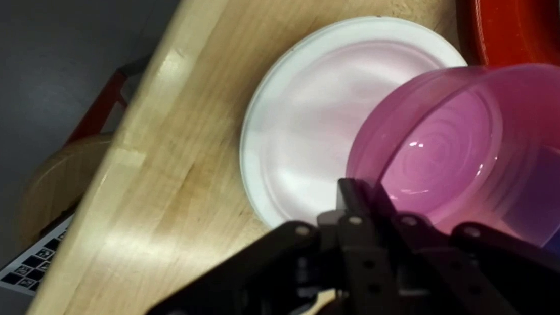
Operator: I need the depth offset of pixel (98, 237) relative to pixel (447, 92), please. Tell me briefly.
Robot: That's about 10.3 cm.
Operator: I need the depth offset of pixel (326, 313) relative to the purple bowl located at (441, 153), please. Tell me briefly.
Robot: That's about -11.4 cm.
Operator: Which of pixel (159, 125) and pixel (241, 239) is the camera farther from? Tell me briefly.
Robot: Looks like pixel (241, 239).
